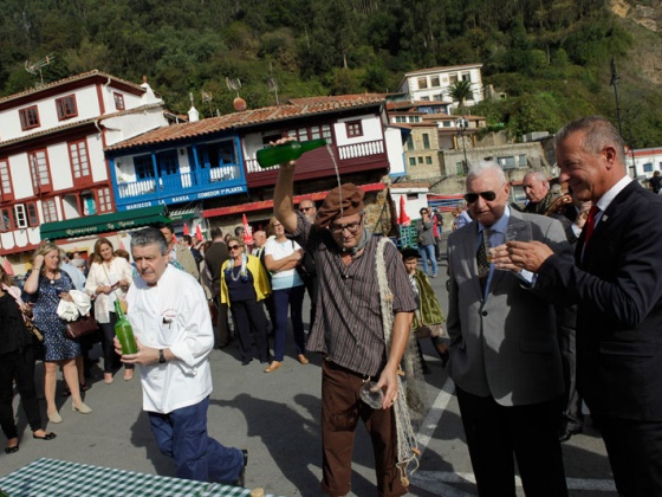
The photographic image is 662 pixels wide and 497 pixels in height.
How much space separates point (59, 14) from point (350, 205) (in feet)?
290

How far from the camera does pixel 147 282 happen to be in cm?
309

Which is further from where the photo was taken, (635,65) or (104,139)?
(635,65)

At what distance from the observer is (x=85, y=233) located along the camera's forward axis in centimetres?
2409

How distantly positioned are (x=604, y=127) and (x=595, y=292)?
2.09 ft

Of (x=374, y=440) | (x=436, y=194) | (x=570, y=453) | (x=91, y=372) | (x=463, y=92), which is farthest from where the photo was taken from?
(x=463, y=92)

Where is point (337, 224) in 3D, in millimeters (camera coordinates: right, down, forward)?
(36, -138, 2784)

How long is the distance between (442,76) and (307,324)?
217 ft

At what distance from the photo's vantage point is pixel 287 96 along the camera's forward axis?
179 feet

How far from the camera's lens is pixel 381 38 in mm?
79302

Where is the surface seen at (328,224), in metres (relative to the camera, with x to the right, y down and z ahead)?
(-0.02, -0.14, 2.81)

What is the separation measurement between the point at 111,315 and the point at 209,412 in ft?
7.79

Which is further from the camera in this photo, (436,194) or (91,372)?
(436,194)

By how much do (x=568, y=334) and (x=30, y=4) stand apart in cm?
9496

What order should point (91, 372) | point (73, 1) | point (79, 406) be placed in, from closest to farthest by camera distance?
point (79, 406) → point (91, 372) → point (73, 1)

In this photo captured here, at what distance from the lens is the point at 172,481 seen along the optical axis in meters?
2.10

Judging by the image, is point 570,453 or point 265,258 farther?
point 265,258

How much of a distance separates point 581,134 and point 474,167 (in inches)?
23.2

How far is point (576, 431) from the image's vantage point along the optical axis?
3796 mm

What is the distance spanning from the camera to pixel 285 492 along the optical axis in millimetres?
3406

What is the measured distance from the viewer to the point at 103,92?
27733 mm

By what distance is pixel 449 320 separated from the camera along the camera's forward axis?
107 inches

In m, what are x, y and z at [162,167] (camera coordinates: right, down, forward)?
(-9.44, -4.54, 27.10)
